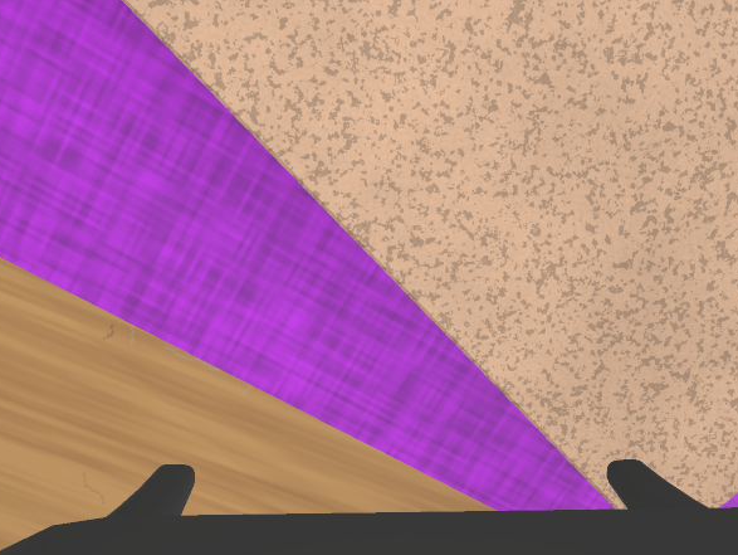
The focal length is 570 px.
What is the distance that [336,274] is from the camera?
0.533 feet

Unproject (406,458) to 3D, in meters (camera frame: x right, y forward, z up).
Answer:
(0.012, 0.177, -0.056)

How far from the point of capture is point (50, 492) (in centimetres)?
17.6

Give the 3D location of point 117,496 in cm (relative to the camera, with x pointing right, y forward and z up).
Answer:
(-7.7, 17.8, -6.7)

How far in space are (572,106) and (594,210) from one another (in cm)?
2.2

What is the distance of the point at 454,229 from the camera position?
4.64 inches

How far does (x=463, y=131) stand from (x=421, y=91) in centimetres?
1.2

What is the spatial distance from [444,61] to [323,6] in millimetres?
25

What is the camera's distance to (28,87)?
0.481 feet

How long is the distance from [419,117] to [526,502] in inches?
5.20

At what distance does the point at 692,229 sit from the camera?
120 millimetres

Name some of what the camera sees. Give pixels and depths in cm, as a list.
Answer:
- box (545, 147): 11.5 cm

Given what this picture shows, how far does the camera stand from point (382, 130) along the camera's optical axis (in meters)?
0.112

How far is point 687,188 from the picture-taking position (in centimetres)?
11.8

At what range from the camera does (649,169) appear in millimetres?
117
